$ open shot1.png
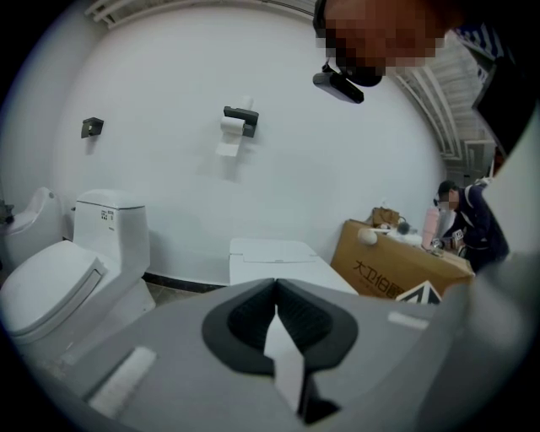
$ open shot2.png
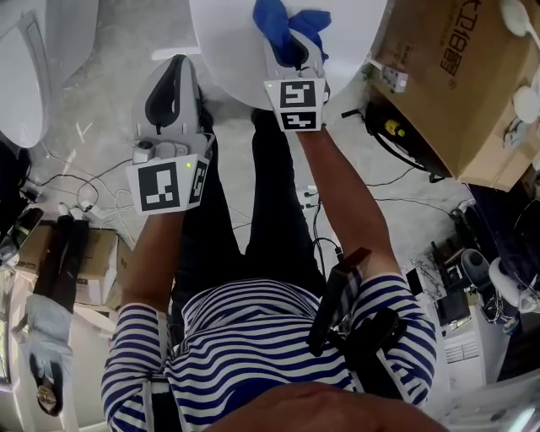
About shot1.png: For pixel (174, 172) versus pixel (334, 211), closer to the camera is pixel (174, 172).
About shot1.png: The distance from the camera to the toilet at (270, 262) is 44.9 centimeters.
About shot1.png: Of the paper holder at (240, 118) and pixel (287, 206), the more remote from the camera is pixel (287, 206).
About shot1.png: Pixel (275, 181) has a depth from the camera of 70.7 centimeters.
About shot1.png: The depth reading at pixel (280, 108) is 61.8 centimeters.
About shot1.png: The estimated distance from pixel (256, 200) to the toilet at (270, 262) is 37.3 centimeters.
